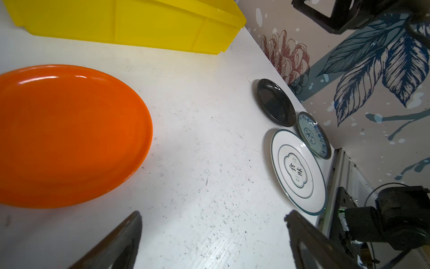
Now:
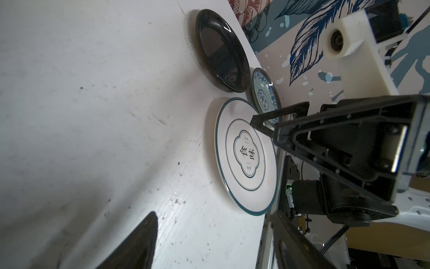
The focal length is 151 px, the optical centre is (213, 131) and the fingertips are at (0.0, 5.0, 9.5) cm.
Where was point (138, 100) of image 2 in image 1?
[230, 125]
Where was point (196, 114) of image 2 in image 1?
[258, 136]
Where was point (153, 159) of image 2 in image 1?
[237, 153]
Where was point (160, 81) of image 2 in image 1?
[239, 117]
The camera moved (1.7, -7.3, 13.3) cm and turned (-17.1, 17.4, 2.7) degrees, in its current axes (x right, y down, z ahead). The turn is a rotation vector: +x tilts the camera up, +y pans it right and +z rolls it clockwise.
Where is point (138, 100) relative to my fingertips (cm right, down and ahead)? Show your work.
In image 1: (230, 125)
Lens distortion: small
Without the rotation = (230, 125) rotated by (17.1, -17.4, -2.7) degrees = (182, 77)
Parallax in x = 182 - 138 = 44 px
Pixels from centre = 182 - 213 = -31 px
Depth = (focal length × move right - pixels from centre × move ahead) / parallax = (151 × 1.7 - (-31) × 13.3) / 44 = (256.7 - (-412.3)) / 44 = 669 / 44 = 15.2 cm
Right of the camera ≈ -7.6 cm
Down from the camera ≈ -2.9 cm
Offset = (right, down, depth) - fingertips = (-7.6, -2.9, 15.2) - (0.0, 5.0, 9.5) = (-7.6, -7.9, 5.7) cm
Would the fingertips close on that exact spot? no
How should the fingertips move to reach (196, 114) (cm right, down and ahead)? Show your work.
In image 1: (258, 136)
Lens distortion: small
Without the rotation = (258, 136) rotated by (17.1, -17.4, -2.7) degrees = (210, 89)
Parallax in y = 89 - 114 = -25 px
Pixels from centre = 89 - 131 = -42 px
Depth = (focal length × move down - pixels from centre × move ahead) / parallax = (151 × (-7.3) - (-42) × 13.3) / (-25) = (-1102.3 - (-558.6)) / (-25) = -543.7 / (-25) = 21.7 cm
Right of the camera = (x - centre x) × depth / focal length = (196 - 213) × 21.7 / 151 = -2.4 cm
Down from the camera = (y - centre y) × depth / focal length = (114 - 131) × 21.7 / 151 = -2.4 cm
Offset = (right, down, depth) - fingertips = (-2.4, -2.4, 21.7) - (0.0, 5.0, 9.5) = (-2.4, -7.4, 12.2) cm
Would the fingertips close on that exact spot? no
